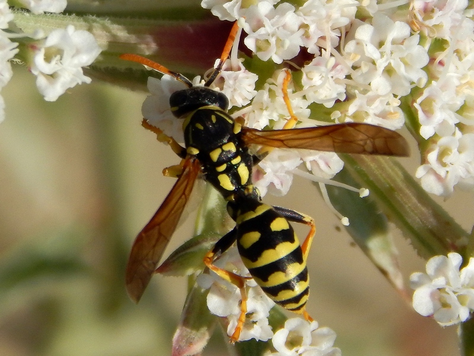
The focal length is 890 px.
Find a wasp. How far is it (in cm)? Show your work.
Pixel: (239, 191)
Endpoints: (231, 339), (236, 25)
Apparent size = √((236 - 231)² + (339 - 25)²) = 314 px
Real size ≈ 2.0 cm
Depth = focal length · real size / apparent size = 890 · 2.0 / 314 = 5.7 cm
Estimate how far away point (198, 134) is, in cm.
5.8
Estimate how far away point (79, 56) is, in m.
0.055
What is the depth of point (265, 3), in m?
0.057
